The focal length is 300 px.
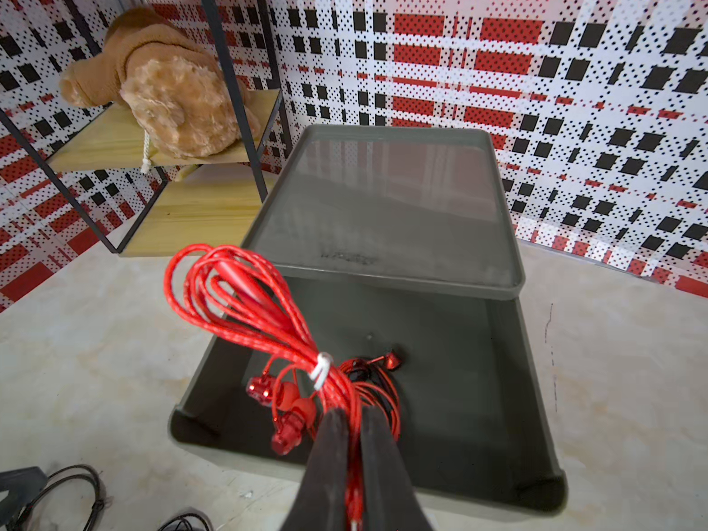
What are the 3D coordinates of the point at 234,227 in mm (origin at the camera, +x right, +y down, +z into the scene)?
(-221, -66, 557)

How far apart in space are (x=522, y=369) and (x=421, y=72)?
0.414 m

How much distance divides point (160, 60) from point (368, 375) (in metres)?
0.366

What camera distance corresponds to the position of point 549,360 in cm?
38.7

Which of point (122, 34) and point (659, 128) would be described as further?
point (659, 128)

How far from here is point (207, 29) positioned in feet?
1.780

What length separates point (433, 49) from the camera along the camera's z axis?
0.415 m

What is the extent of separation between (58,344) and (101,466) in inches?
8.02

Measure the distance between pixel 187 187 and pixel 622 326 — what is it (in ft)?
2.611

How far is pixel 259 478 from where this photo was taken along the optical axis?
0.319 meters

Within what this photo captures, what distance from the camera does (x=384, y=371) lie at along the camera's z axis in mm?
228

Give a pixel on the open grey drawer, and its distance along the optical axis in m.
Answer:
[519, 369], 0.187 m

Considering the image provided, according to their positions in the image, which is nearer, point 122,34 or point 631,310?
point 122,34

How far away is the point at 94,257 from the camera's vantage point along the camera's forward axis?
539 mm

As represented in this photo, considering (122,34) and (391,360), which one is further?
(122,34)

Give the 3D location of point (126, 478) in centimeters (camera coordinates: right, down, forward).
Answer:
(-24.4, 21.3, 32.5)

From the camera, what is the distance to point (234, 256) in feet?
0.341

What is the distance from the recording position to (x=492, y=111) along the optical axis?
0.439 meters
